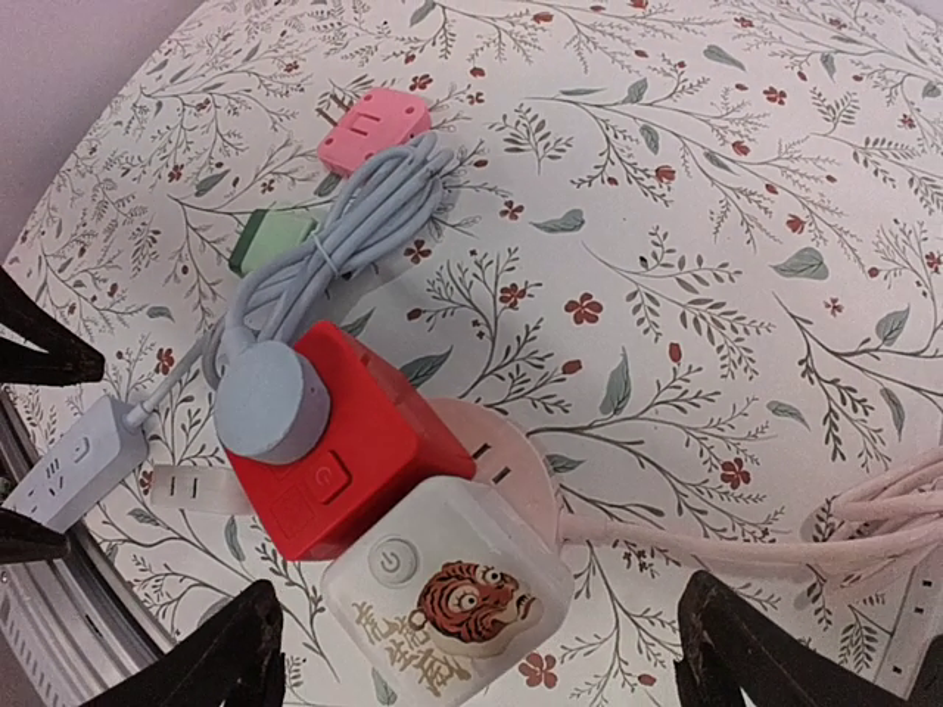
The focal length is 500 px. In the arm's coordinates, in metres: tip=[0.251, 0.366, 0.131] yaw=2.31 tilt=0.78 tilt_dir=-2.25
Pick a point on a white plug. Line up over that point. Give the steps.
White plug: at (96, 452)
Spot straight below the gripper: (497, 590)
Gap right in the image ≈ -0.246 m
Gap up in the image ≈ 0.045 m
Image right, in the arm's axes = (cos(yaw), sin(yaw)) = (cos(2.31), sin(2.31)) = (-0.674, 0.739)
Image up, in the arm's axes = (-sin(yaw), cos(yaw)) = (-0.739, -0.674)
Move = gap right · image right + gap up · image up = -0.246 · (-0.674, 0.739) + 0.045 · (-0.739, -0.674) = (0.133, -0.212) m
Goal = tip + move = (0.251, 0.366) + (0.133, -0.212) = (0.384, 0.154) m
Distance to move = √(0.133² + (-0.212)²) = 0.250 m
Lined up to begin with (within 0.02 m)? 0.250 ≥ 0.02, so no
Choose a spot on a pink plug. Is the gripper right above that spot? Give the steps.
Pink plug: at (388, 117)
Spot straight below the gripper: (497, 590)
Gap right in the image ≈ -0.067 m
Gap up in the image ≈ 0.248 m
Image right, in the arm's axes = (cos(yaw), sin(yaw)) = (cos(2.31), sin(2.31)) = (-0.674, 0.739)
Image up, in the arm's axes = (-sin(yaw), cos(yaw)) = (-0.739, -0.674)
Move = gap right · image right + gap up · image up = -0.067 · (-0.674, 0.739) + 0.248 · (-0.739, -0.674) = (-0.138, -0.217) m
Goal = tip + move = (0.251, 0.366) + (-0.138, -0.217) = (0.113, 0.149) m
Distance to move = √((-0.138)² + (-0.217)²) = 0.257 m
Lined up (within 0.02 m)? 0.257 ≥ 0.02, so no
